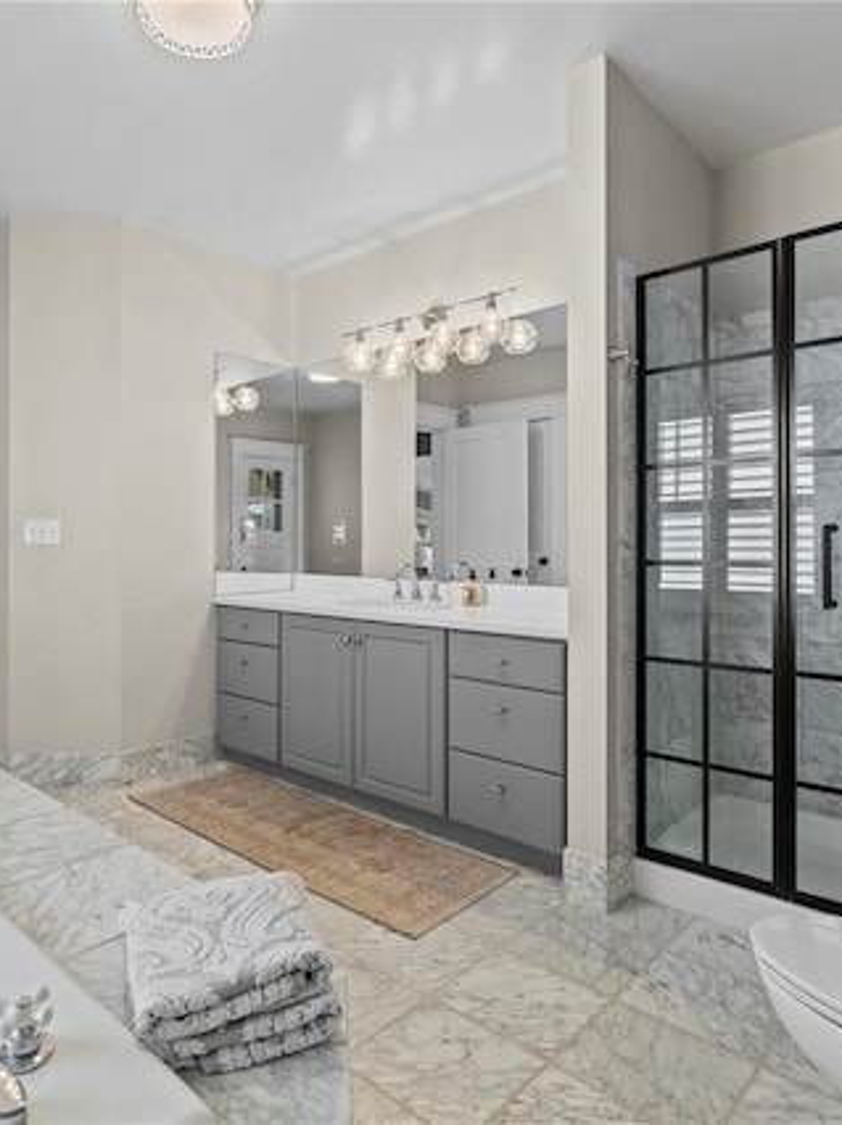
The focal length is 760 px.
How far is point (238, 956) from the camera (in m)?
0.99
